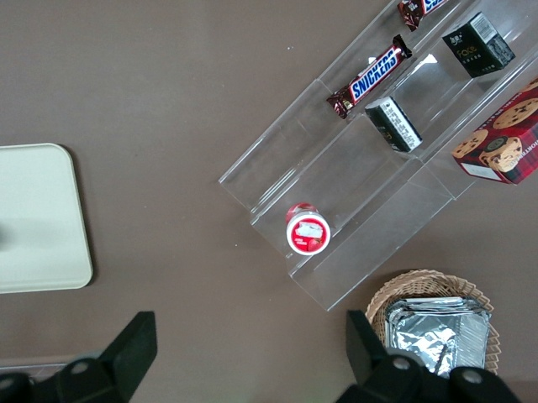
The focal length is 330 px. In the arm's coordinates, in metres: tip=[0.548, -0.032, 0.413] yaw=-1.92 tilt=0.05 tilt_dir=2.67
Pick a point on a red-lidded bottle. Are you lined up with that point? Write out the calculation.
Red-lidded bottle: at (307, 231)
Where the gripper would land: (269, 189)
Offset right in the image ≈ 0.049 m
Offset up in the image ≈ -0.028 m
Image right, in the arm's axes = (cos(yaw), sin(yaw)) = (cos(-1.92), sin(-1.92)) = (-0.342, -0.940)
Image up, in the arm's axes = (-sin(yaw), cos(yaw)) = (0.940, -0.342)
Move = offset right * image right + offset up * image up = 0.049 * (-0.342, -0.940) + (-0.028) * (0.940, -0.342) = (-0.043, -0.036) m
Target = tip + move = (0.548, -0.032) + (-0.043, -0.036) = (0.505, -0.068) m
Length of the move = sqrt((-0.043)^2 + (-0.036)^2) = 0.056 m
Lined up (within 0.02 m)? 0.056 >= 0.02, so no
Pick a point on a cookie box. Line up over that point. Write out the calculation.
Cookie box: at (500, 142)
Where the gripper would land: (269, 189)
Offset right in the image ≈ 0.250 m
Offset up in the image ≈ 0.076 m
Image right, in the arm's axes = (cos(yaw), sin(yaw)) = (cos(-1.92), sin(-1.92)) = (-0.342, -0.940)
Image up, in the arm's axes = (-sin(yaw), cos(yaw)) = (0.940, -0.342)
Move = offset right * image right + offset up * image up = 0.250 * (-0.342, -0.940) + 0.076 * (0.940, -0.342) = (-0.014, -0.261) m
Target = tip + move = (0.548, -0.032) + (-0.014, -0.261) = (0.534, -0.293) m
Length of the move = sqrt((-0.014)^2 + (-0.261)^2) = 0.261 m
Lined up before moving (within 0.02 m)? 0.261 >= 0.02, so no
